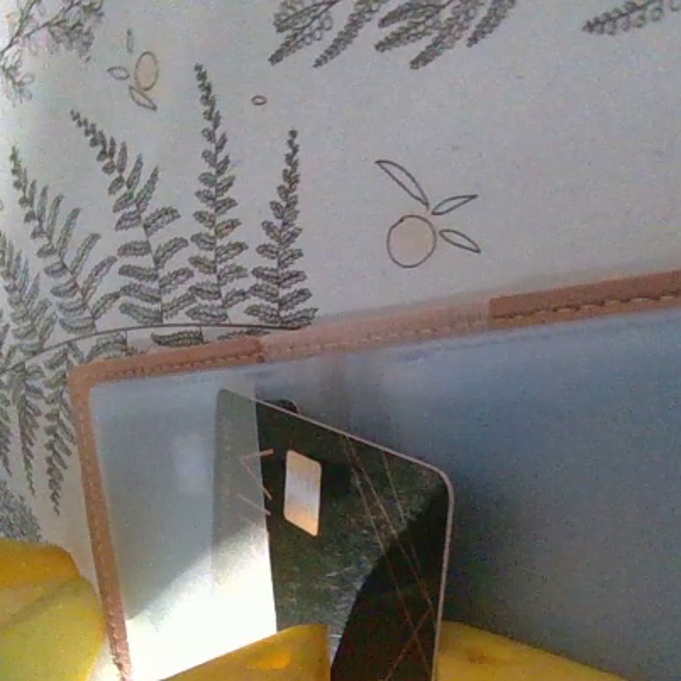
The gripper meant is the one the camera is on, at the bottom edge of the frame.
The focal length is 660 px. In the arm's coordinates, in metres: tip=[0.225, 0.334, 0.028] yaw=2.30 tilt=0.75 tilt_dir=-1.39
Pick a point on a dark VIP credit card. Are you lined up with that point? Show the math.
Dark VIP credit card: at (331, 525)
Spot straight below the gripper: (377, 658)
Error right in the image ≈ -0.008 m
Error up in the image ≈ 0.018 m
Image right, in the arm's axes = (cos(yaw), sin(yaw)) = (cos(2.30), sin(2.30)) = (-0.666, 0.746)
Image up, in the arm's axes = (-sin(yaw), cos(yaw)) = (-0.746, -0.666)
Move = error right · image right + error up · image up = -0.008 · (-0.666, 0.746) + 0.018 · (-0.746, -0.666) = (-0.008, -0.018) m
New position = tip + move = (0.225, 0.334) + (-0.008, -0.018) = (0.217, 0.316) m
Distance to move = √((-0.008)² + (-0.018)²) = 0.01970 m
Lined up (within 0.02 m)? 0.01970 < 0.02, so yes
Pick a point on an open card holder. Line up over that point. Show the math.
Open card holder: at (668, 287)
Spot straight below the gripper: (377, 658)
Error right in the image ≈ 0.034 m
Error up in the image ≈ 0.050 m
Image right, in the arm's axes = (cos(yaw), sin(yaw)) = (cos(2.30), sin(2.30)) = (-0.666, 0.746)
Image up, in the arm's axes = (-sin(yaw), cos(yaw)) = (-0.746, -0.666)
Move = error right · image right + error up · image up = 0.034 · (-0.666, 0.746) + 0.050 · (-0.746, -0.666) = (-0.060, -0.008) m
New position = tip + move = (0.225, 0.334) + (-0.060, -0.008) = (0.165, 0.326) m
Distance to move = √((-0.060)² + (-0.008)²) = 0.061 m
Lined up to begin with (within 0.02 m)? 0.061 ≥ 0.02, so no
